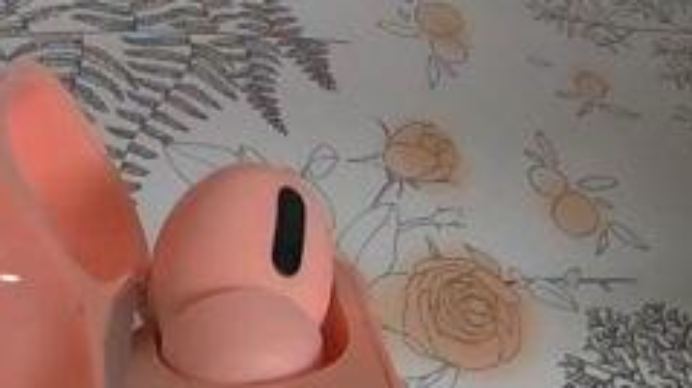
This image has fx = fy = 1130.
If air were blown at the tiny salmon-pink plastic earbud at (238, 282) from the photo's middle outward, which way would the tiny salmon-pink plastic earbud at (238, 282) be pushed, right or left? left
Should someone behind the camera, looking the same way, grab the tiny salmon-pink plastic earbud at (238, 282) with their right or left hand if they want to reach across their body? right
